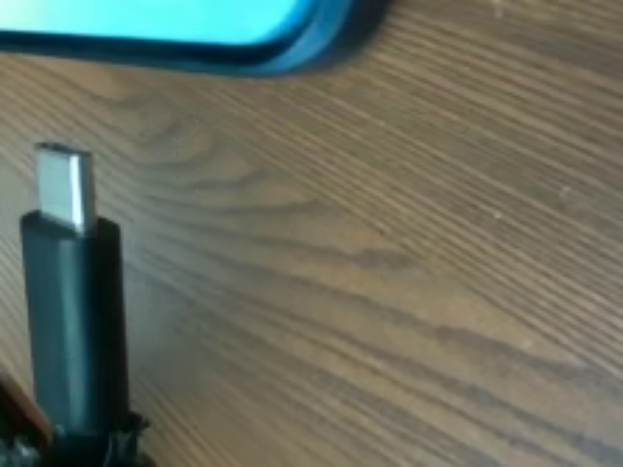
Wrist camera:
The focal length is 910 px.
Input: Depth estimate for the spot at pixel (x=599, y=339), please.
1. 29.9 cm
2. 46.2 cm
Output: 1
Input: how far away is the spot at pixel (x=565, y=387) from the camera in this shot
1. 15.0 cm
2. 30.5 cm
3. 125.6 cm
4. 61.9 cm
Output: 2
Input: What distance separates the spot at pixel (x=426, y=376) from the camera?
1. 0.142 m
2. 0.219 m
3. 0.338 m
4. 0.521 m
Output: 3
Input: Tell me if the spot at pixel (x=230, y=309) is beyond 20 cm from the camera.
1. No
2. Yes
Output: 2
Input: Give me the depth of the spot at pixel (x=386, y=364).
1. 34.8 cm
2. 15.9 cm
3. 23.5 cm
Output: 1
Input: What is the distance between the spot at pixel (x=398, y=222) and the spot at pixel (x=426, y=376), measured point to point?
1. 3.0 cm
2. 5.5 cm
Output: 2
